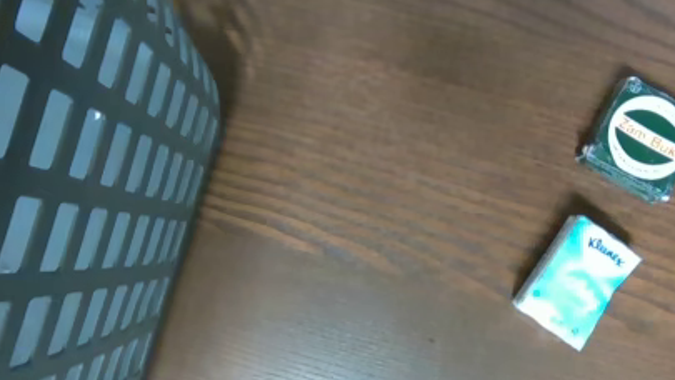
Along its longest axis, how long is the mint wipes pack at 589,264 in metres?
0.072 meters.
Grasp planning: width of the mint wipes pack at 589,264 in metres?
0.049 meters.
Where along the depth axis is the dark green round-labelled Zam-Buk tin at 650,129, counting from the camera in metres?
0.358 meters.
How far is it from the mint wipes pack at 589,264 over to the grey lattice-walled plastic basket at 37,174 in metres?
0.300 meters.
